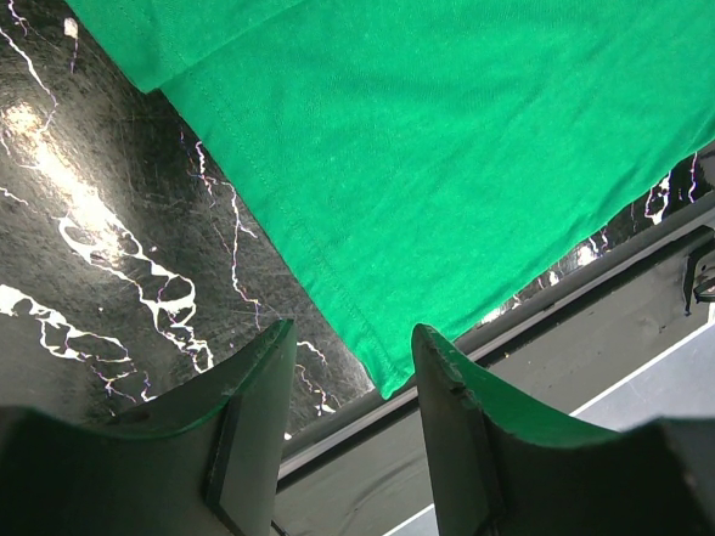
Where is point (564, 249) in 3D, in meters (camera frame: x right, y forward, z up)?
(0.151, 0.343, 0.013)

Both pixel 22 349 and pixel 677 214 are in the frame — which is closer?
pixel 22 349

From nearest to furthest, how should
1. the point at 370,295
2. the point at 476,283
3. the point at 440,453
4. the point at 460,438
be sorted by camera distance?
1. the point at 460,438
2. the point at 440,453
3. the point at 370,295
4. the point at 476,283

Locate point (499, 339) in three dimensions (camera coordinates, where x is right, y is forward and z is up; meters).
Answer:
(0.110, 0.367, -0.056)

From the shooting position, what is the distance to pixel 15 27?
0.17 meters

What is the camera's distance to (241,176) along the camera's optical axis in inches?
9.00

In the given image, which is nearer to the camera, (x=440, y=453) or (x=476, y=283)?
(x=440, y=453)

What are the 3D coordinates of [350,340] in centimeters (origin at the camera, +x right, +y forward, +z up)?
(-0.4, 30.2, -4.6)

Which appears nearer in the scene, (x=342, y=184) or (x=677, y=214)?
(x=342, y=184)

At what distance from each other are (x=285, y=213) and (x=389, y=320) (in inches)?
4.12

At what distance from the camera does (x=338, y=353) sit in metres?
0.30

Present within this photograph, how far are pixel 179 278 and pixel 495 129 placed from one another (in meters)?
0.19

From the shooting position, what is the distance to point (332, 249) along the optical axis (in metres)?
0.27

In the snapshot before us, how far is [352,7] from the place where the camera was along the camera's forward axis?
0.21m

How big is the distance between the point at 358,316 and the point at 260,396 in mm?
195

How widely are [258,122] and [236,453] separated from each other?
0.560ft

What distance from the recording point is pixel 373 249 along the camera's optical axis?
27.8cm

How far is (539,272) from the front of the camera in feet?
1.13

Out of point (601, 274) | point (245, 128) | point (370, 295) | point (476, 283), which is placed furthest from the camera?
point (601, 274)

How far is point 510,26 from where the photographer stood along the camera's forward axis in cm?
24.6

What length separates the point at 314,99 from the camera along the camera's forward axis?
0.22 meters

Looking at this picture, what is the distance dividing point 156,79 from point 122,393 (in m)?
0.16

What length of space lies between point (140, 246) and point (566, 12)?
0.26m
